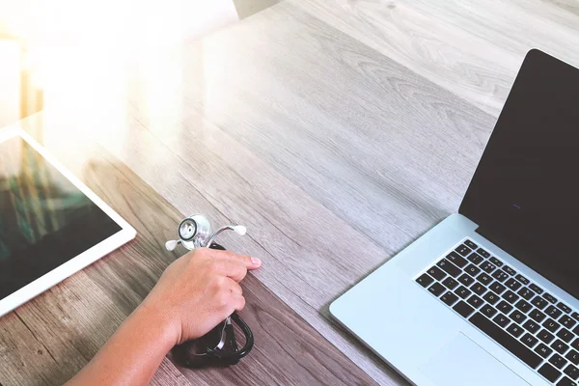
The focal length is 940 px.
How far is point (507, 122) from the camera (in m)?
1.242
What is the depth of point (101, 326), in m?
1.229
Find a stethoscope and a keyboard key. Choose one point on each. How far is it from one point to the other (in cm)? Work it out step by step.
Stethoscope: pixel (225, 330), depth ≈ 121.8 cm
Keyboard key: pixel (506, 341), depth ≈ 119.9 cm
Offset in the image plane ≈ 36.0 cm
Depth offset = 121.8 − 119.9 = 1.9 cm
Total distance = √(offset in the image plane² + depth offset²) = √(36.0² + 1.9²) = 36.1 cm
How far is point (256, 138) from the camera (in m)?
1.488
